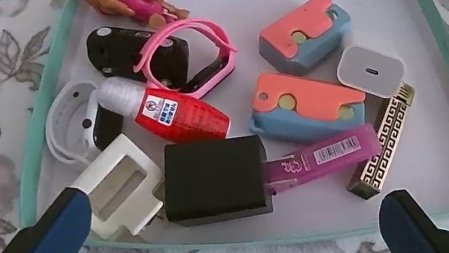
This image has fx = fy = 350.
hey, in this photo is the doll on the left or right side of the black box @ [214, 179]?
=> left
To drag the red bottle across to the black box @ [214, 179], does it go up or down in the image?
=> down
If the doll were slid to the red bottle, which way would it move in the image, down or up?
=> down
Suppose the fingers open to 0.05 m. Is the red bottle too wide to slip between them? Yes or no?
=> no
